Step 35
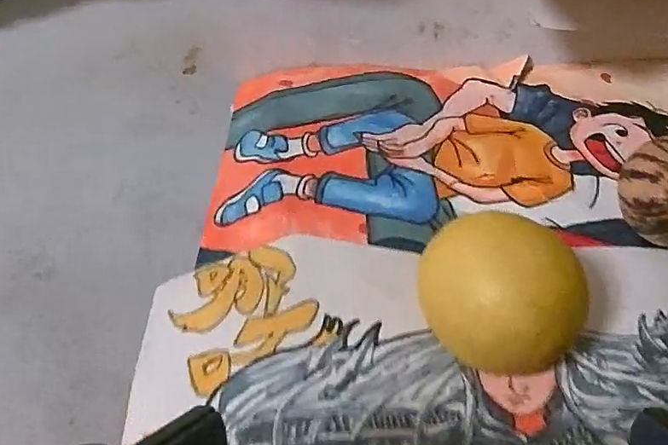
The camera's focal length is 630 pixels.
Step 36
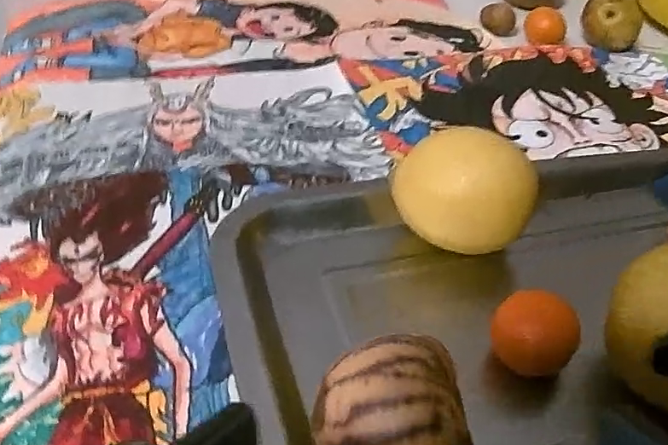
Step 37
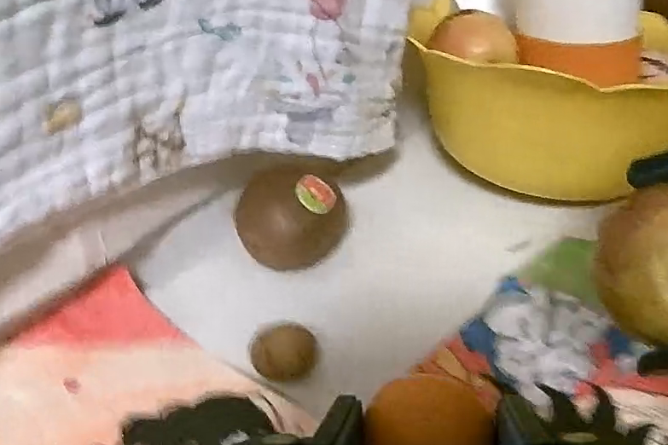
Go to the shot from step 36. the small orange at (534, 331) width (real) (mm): 35
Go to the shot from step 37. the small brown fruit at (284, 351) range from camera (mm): 263
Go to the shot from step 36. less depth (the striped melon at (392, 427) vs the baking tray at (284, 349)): striped melon
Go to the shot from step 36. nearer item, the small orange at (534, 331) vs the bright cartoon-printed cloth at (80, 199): small orange
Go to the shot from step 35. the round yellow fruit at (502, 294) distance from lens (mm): 207
